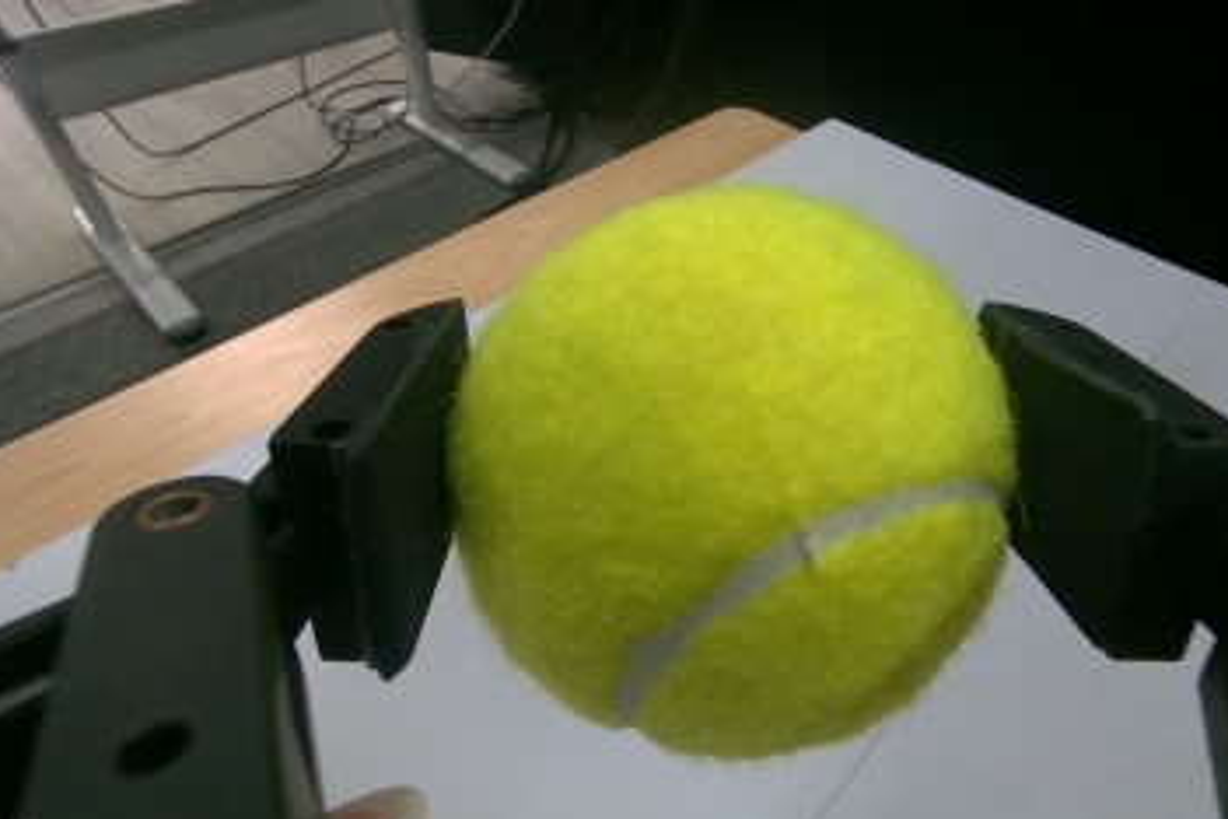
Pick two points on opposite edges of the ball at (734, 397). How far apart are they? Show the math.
Real span ≈ 5.4 cm
Edge pixels: (734, 187), (734, 757)
Apparent span = 757 - 187 = 570 px
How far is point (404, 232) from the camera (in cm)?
167.0
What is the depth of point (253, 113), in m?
2.031
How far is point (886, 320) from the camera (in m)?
0.064
